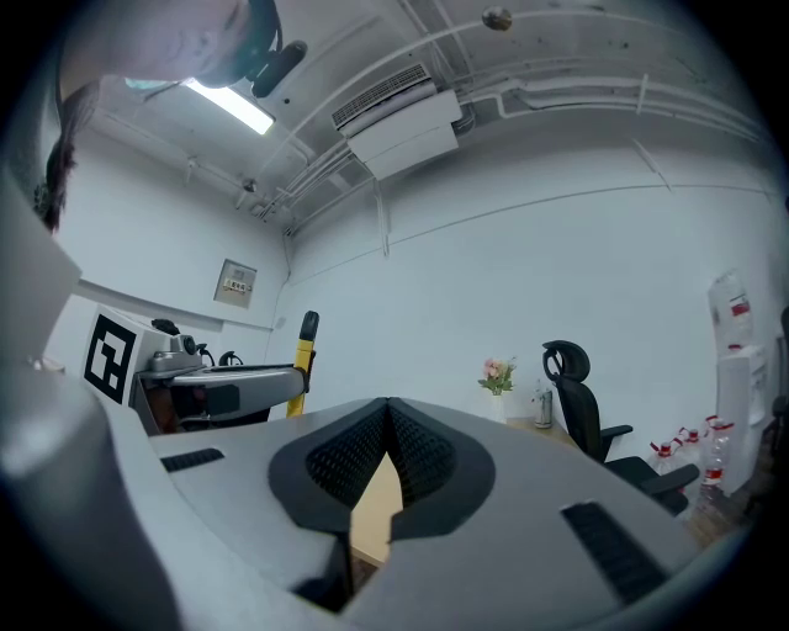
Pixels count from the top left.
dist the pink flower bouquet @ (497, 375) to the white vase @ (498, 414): 15.1 cm
